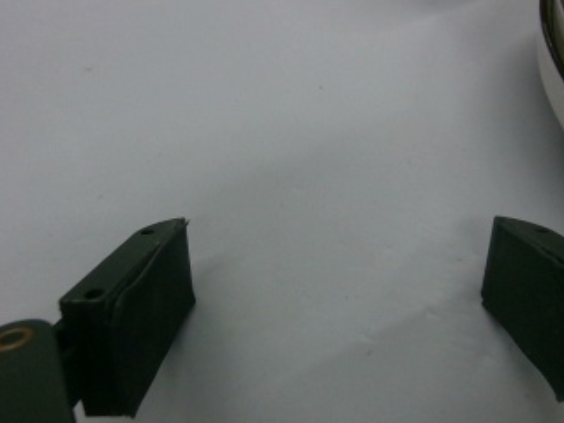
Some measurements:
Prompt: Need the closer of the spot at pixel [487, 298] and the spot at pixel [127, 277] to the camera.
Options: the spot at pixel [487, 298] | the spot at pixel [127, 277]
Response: the spot at pixel [127, 277]

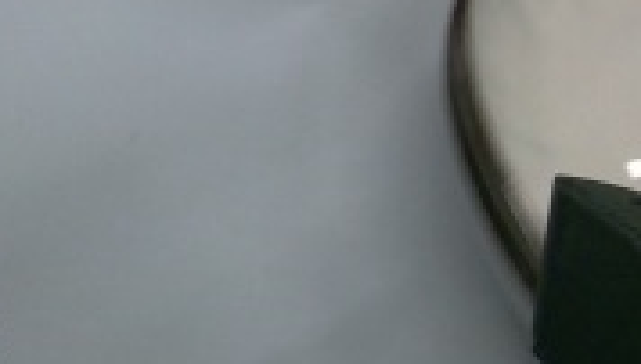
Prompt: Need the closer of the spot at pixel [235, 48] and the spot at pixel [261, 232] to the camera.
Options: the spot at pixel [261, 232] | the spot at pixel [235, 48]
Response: the spot at pixel [261, 232]

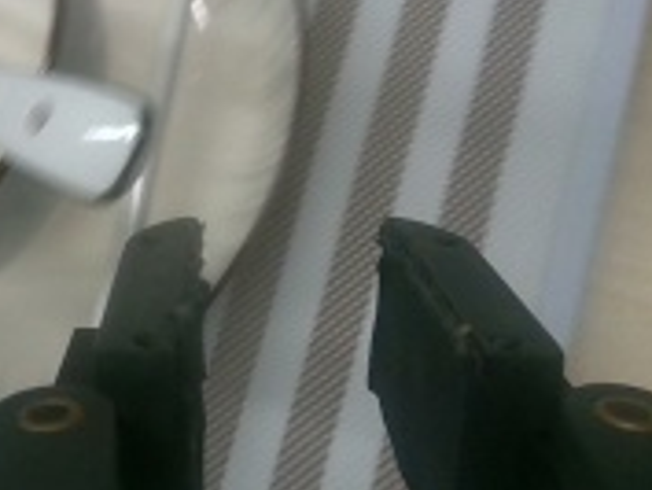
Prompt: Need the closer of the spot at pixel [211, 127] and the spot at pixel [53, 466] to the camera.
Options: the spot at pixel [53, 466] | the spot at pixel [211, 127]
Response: the spot at pixel [53, 466]

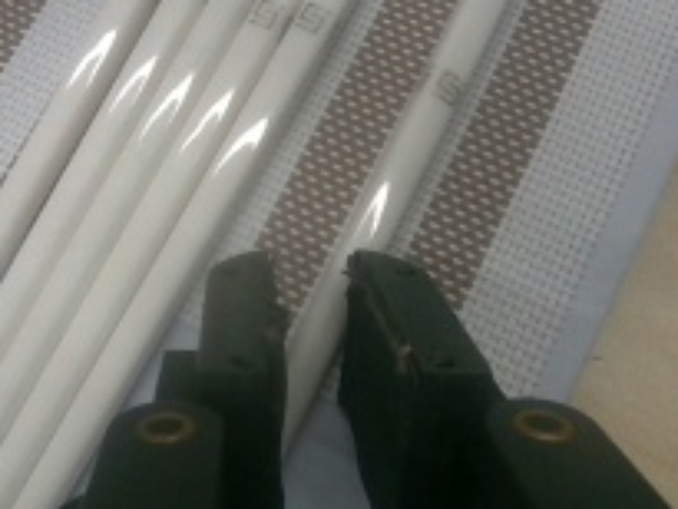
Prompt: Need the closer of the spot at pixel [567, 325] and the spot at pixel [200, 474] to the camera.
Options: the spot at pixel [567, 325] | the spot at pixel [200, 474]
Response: the spot at pixel [200, 474]

